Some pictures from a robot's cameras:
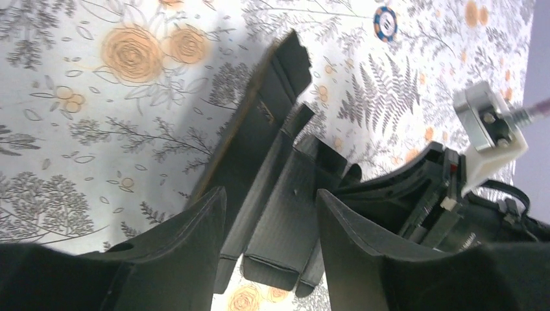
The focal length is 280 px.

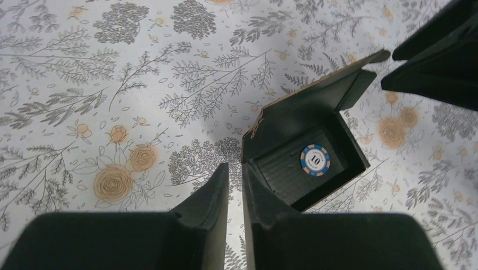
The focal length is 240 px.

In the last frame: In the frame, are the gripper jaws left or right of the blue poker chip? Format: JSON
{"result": "left"}
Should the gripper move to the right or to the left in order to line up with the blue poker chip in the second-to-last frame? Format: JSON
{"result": "right"}
